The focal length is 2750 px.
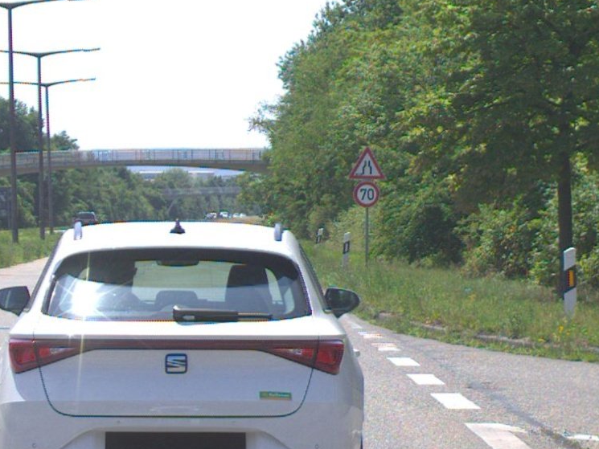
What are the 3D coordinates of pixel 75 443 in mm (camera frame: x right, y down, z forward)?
(-936, 909, 11473)

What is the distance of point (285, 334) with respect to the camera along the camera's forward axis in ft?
38.0

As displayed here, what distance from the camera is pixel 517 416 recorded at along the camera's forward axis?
19.8 m

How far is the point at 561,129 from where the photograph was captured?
140ft

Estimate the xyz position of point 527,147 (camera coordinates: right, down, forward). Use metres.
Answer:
(3.46, -1.16, 41.76)

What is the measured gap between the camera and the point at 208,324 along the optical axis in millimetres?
11563

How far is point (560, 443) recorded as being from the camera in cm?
1762

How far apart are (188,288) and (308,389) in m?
0.69

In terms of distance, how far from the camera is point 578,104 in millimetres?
42700

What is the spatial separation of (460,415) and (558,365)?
6175mm

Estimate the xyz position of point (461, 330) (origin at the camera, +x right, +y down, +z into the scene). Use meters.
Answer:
(1.90, 1.24, 32.37)

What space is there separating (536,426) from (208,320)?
7765mm

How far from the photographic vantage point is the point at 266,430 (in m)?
11.5

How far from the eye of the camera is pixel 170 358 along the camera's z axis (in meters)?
11.5

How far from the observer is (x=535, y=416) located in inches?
778
